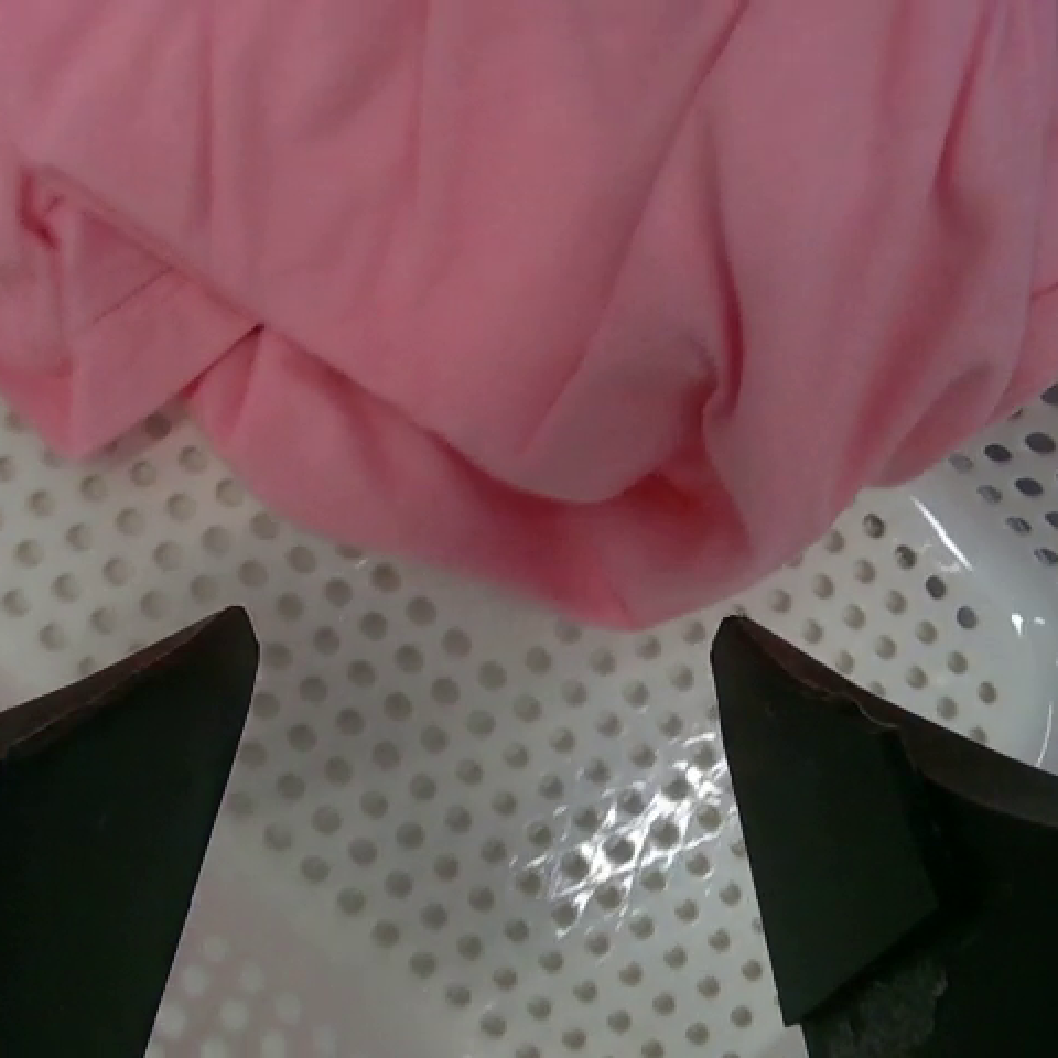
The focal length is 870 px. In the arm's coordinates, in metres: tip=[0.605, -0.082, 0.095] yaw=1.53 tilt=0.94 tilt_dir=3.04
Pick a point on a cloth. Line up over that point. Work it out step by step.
Cloth: pixel (558, 298)
Where the gripper would land: (473, 623)
Offset right in the image ~ 0.013 m
Offset up in the image ~ 0.059 m
Image right, in the arm's axes = (cos(yaw), sin(yaw)) = (cos(1.53), sin(1.53)) = (0.041, 0.999)
Image up, in the arm's axes = (-sin(yaw), cos(yaw)) = (-0.999, 0.041)
Move = offset right * image right + offset up * image up = 0.013 * (0.041, 0.999) + 0.059 * (-0.999, 0.041) = (-0.058, 0.015) m
Target = tip + move = (0.605, -0.082) + (-0.058, 0.015) = (0.547, -0.067) m
Length of the move = sqrt((-0.058)**2 + 0.015**2) = 0.060 m
Lined up to begin with (within 0.02 m)? 0.060 >= 0.02, so no
